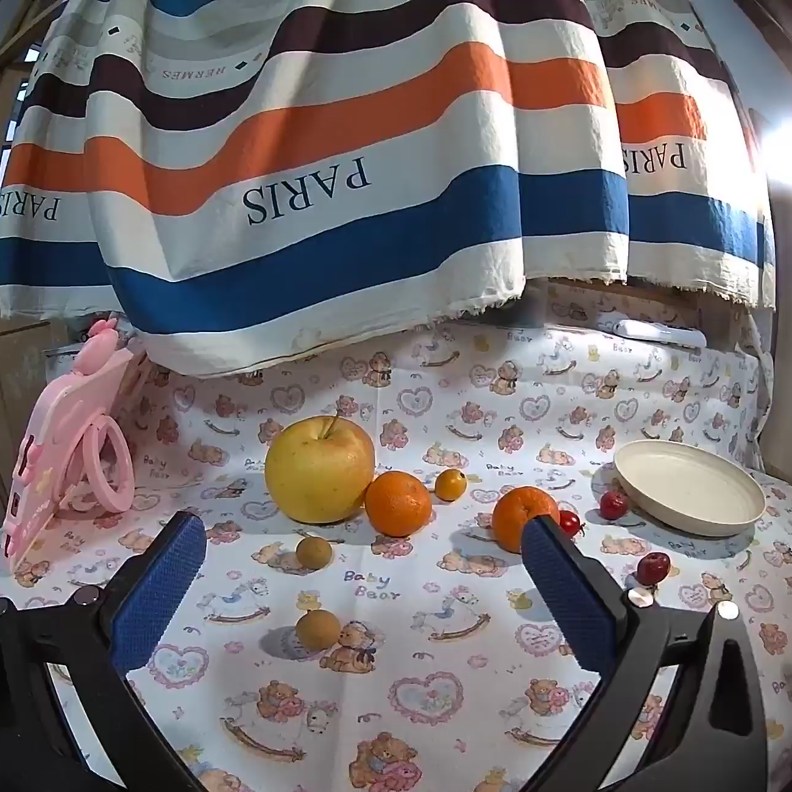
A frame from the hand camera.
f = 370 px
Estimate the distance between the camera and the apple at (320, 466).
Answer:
about 26.0 cm
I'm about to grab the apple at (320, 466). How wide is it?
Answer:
about 8.3 cm
